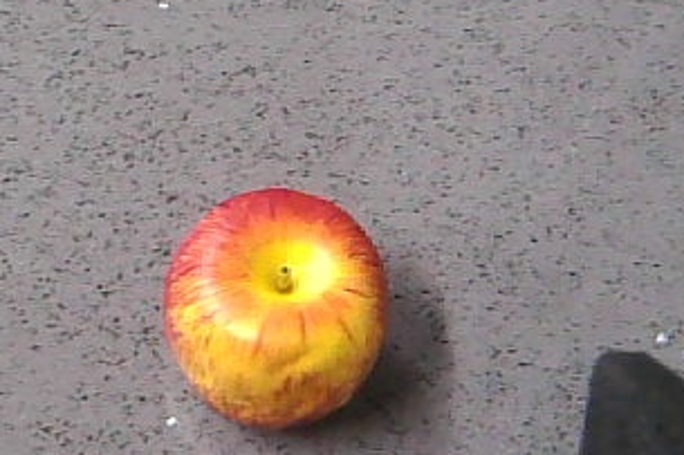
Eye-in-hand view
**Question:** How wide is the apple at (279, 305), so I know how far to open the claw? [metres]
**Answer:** 0.070 m

